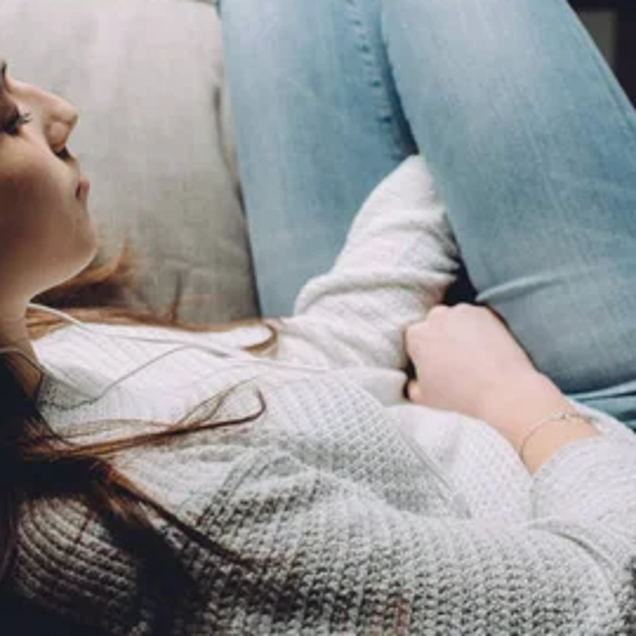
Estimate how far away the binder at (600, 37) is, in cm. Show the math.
Endpoints: (608, 10), (608, 63)
Actual size ≈ 9.0 cm
Size in the image = 63 - 10 = 53 px
Focal length ≈ 1140 px
Depth = focal length * actual size / size in the image = 1140 * 9.0 / 53 = 193.6 cm
